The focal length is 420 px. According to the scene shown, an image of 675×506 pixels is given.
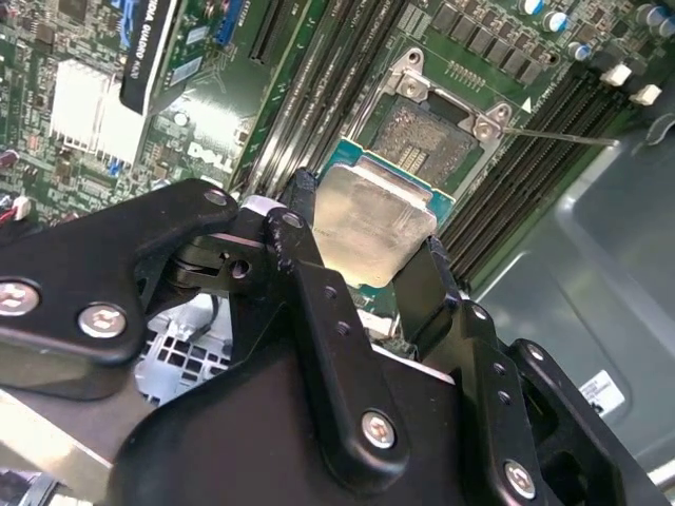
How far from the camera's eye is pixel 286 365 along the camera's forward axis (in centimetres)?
7.3

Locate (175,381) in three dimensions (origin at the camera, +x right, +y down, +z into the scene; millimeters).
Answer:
(-113, 92, 294)

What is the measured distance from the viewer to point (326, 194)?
137 mm

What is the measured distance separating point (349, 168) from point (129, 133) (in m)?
0.148

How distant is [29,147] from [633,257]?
31.8 centimetres

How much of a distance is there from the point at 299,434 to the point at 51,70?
0.235 meters

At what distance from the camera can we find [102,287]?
0.065m

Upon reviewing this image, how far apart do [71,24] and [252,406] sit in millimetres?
221

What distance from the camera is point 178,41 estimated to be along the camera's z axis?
14.2cm

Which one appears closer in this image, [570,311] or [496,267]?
[570,311]

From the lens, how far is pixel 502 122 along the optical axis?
0.728 feet

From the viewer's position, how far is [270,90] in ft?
0.602

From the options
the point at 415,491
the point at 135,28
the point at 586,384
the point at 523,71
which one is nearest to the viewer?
the point at 415,491

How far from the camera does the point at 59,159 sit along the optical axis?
0.773 ft

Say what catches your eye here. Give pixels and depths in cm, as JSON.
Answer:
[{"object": "thin locking lever", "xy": [559, 136], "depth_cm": 22.5}, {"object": "cpu", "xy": [369, 219], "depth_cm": 14.3}]

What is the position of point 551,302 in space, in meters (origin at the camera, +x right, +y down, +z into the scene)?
(0.116, 0.027, 0.225)

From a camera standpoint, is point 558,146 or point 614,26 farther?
point 558,146

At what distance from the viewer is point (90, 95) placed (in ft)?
0.684
